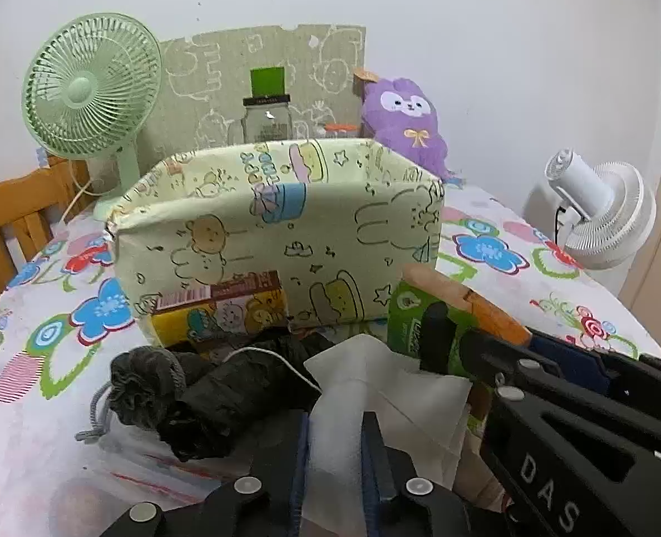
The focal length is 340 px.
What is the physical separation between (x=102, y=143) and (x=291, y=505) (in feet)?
1.617

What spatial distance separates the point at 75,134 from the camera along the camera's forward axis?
339 mm

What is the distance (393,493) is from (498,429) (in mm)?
29

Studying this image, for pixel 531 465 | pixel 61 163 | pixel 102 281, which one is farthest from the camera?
pixel 61 163

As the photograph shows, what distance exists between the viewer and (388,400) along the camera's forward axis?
11.9cm

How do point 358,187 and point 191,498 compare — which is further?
point 358,187

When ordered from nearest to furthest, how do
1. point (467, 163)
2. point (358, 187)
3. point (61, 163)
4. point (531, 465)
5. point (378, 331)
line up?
point (531, 465) → point (358, 187) → point (378, 331) → point (61, 163) → point (467, 163)

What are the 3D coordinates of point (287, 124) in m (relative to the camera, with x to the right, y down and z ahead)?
(-0.063, -0.223, 0.490)

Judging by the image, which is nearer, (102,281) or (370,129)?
(102,281)

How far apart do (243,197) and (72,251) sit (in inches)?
14.17

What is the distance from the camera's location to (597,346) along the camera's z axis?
0.205 metres

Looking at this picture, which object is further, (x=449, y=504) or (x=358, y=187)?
(x=358, y=187)

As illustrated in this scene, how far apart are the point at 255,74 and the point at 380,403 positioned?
493 millimetres

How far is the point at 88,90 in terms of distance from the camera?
0.309 meters

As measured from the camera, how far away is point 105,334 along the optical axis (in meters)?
0.221

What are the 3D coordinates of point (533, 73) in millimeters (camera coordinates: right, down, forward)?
(460, -481, 600)

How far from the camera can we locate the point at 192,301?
0.543 feet

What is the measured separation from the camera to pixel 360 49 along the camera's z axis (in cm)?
55.4

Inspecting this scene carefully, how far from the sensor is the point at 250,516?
6.0 centimetres

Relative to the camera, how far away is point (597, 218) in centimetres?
58.2

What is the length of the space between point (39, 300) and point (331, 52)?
600mm

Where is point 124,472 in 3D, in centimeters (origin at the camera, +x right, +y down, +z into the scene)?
(-10.7, 9.8, 12.8)

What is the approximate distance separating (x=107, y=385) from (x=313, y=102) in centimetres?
58.3
